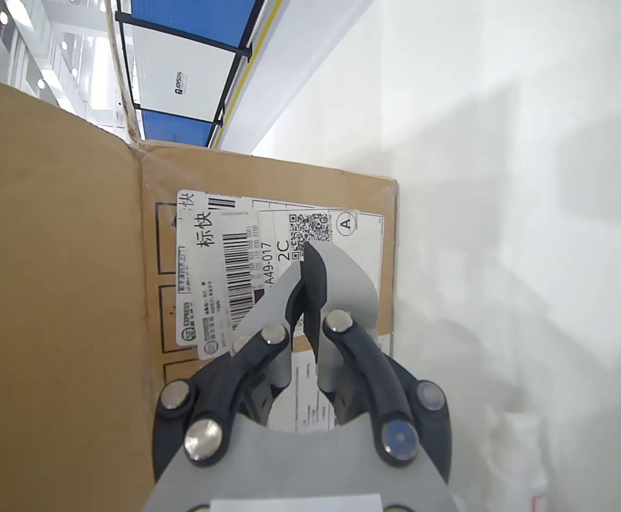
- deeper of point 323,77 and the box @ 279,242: Point 323,77.
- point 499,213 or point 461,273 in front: Point 499,213.
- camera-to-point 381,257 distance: 18.3 centimeters.
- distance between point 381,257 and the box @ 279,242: 7.6 centimeters.
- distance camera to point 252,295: 14.3 centimeters.
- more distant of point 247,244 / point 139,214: Point 247,244.
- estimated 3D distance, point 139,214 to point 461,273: 17.2 centimeters.
